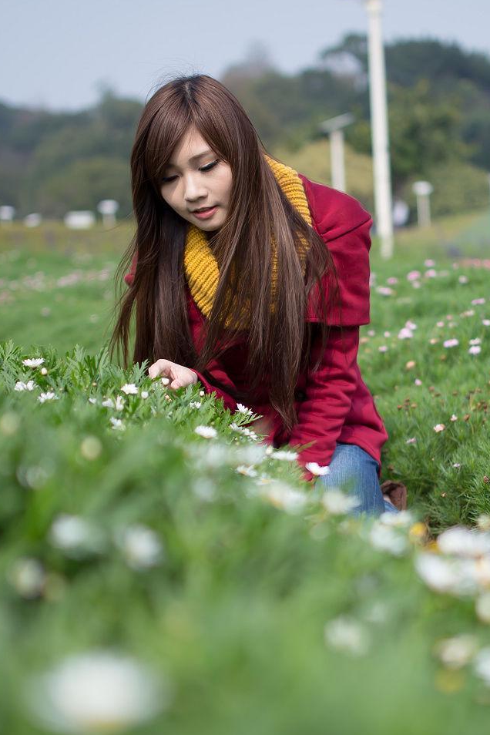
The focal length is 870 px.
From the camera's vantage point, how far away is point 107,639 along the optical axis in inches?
35.2

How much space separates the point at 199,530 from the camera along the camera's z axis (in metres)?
1.12

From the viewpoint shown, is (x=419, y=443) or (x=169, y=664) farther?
(x=419, y=443)

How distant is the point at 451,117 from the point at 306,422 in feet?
132

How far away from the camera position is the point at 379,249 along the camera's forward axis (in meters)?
9.93

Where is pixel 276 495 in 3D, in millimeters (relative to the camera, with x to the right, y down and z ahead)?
(48, 199, 1359)

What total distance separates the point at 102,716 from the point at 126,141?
54339mm

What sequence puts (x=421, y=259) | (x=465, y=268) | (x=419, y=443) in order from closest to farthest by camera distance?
(x=419, y=443) < (x=465, y=268) < (x=421, y=259)

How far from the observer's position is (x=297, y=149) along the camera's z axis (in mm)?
38725

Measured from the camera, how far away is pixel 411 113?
3974 cm

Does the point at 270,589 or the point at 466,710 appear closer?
the point at 466,710

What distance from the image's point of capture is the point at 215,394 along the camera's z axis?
8.05 feet

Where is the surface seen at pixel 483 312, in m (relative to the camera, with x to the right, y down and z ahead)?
(1.22, -0.28, 4.46)

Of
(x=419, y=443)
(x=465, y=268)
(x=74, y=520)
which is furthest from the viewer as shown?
(x=465, y=268)

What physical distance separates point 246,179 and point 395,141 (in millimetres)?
38976

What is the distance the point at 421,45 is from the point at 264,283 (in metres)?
68.5

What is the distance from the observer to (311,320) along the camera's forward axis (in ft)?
9.04

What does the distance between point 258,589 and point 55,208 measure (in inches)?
1924

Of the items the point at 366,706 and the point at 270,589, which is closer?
the point at 366,706

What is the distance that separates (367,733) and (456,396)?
9.94ft

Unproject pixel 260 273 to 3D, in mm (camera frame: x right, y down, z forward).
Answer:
(46, -289, 2663)

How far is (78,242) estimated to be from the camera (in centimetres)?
2163

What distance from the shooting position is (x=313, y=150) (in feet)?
119
